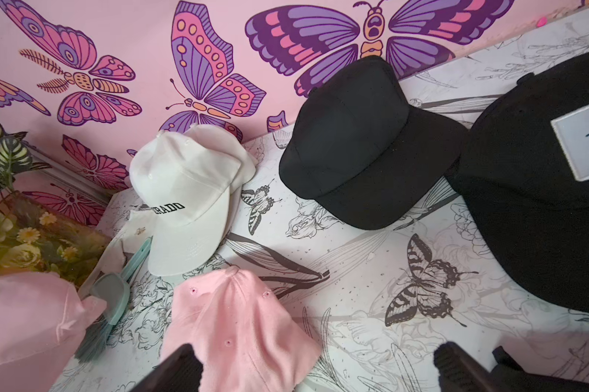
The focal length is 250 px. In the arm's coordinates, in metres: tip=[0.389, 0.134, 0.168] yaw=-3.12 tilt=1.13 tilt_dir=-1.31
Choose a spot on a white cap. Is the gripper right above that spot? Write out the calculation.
White cap: at (186, 174)
Where the gripper would land: (400, 383)
Offset right in the picture ≈ -0.223 m
Offset up in the picture ≈ 0.225 m
Picture right, in the arm's axes = (cos(yaw), sin(yaw)) = (cos(-3.12), sin(-3.12)) = (-1.000, -0.022)
Picture up, in the arm's axes = (-sin(yaw), cos(yaw)) = (0.022, -1.000)
Move = offset right × picture right + offset up × picture up = -0.223 × (-1.000, -0.022) + 0.225 × (0.022, -1.000) = (0.228, -0.220) m
Target = tip + move = (0.389, 0.134) + (0.228, -0.220) = (0.617, -0.086) m
Length of the move = √(0.228² + (-0.220)²) = 0.317 m
Lined up (within 0.02 m)? 0.317 ≥ 0.02, so no
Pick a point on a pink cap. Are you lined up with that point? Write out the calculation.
Pink cap: at (257, 353)
Where the gripper would land: (400, 383)
Offset right in the picture ≈ -0.107 m
Offset up in the picture ≈ 0.019 m
Picture right, in the arm's axes = (cos(yaw), sin(yaw)) = (cos(-3.12), sin(-3.12)) = (-1.000, -0.022)
Picture up, in the arm's axes = (-sin(yaw), cos(yaw)) = (0.022, -1.000)
Move = offset right × picture right + offset up × picture up = -0.107 × (-1.000, -0.022) + 0.019 × (0.022, -1.000) = (0.107, -0.017) m
Target = tip + move = (0.389, 0.134) + (0.107, -0.017) = (0.496, 0.117) m
Length of the move = √(0.107² + (-0.017)²) = 0.108 m
Lined up (within 0.02 m)? 0.108 ≥ 0.02, so no
